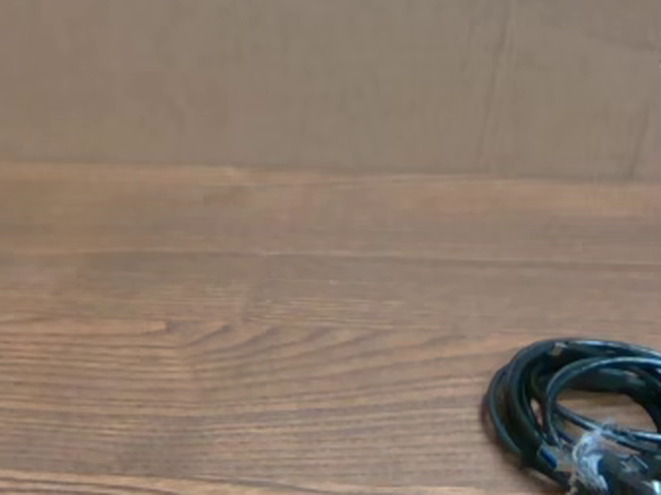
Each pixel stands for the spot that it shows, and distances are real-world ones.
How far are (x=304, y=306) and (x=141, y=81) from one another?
0.292m

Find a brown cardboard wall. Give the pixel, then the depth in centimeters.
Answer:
(227,18), 55.4 centimeters

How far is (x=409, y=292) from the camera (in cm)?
44.5

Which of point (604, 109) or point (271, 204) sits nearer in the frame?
point (271, 204)

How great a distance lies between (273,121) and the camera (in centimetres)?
60.2

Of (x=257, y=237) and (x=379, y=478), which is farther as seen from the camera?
(x=257, y=237)

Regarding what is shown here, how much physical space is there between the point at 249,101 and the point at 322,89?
0.223 feet

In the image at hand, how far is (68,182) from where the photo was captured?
1.864ft

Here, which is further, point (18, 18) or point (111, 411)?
point (18, 18)

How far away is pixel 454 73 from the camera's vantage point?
0.589 m

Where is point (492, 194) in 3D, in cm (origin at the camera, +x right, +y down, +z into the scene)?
(14.3, -4.8, 59.3)

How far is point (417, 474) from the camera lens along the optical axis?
30.8 centimetres

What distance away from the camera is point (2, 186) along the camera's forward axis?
1.813ft

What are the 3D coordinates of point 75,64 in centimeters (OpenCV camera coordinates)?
(-23.2, -16.8, 56.6)

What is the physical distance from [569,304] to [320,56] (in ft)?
0.979

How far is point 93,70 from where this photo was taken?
1.869 ft

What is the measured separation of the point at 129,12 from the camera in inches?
21.57

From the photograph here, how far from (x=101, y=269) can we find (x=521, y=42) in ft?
1.326
